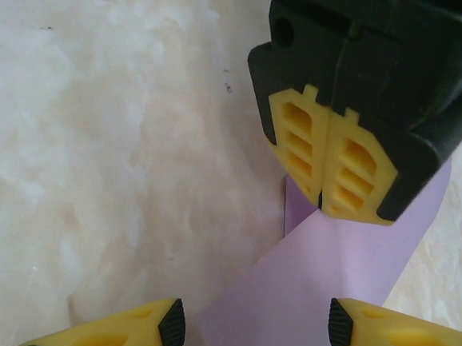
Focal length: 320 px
<question>How far would my fingertips travel in a straight line to get to the thin lilac paper sheet located at x=265, y=335 in metres? Reply in plain English.</question>
<answer>0.025m in a straight line.</answer>
